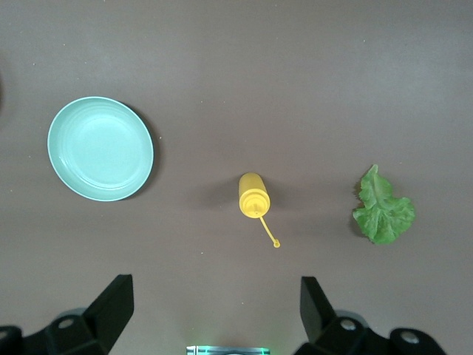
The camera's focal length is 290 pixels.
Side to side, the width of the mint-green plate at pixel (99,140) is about 19.8 cm.
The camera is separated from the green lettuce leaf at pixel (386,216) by 57.9 cm.
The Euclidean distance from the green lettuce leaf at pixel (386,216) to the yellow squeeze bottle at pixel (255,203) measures 31.6 cm.
